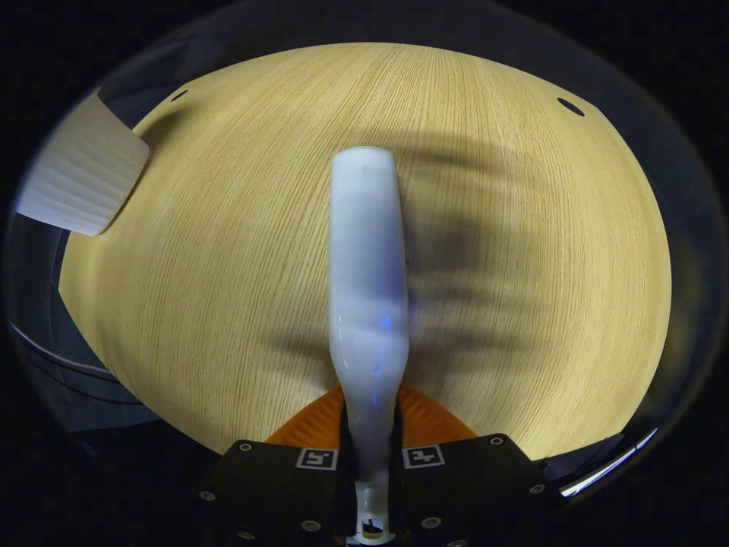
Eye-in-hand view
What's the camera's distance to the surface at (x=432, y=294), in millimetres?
Roughly 137mm
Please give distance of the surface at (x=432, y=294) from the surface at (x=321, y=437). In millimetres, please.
Roughly 103mm
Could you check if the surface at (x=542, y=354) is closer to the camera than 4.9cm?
No
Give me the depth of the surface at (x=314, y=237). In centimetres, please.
Roughly 14.9cm
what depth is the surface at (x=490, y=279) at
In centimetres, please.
Roughly 13.4cm
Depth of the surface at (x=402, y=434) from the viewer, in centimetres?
Roughly 7.2cm
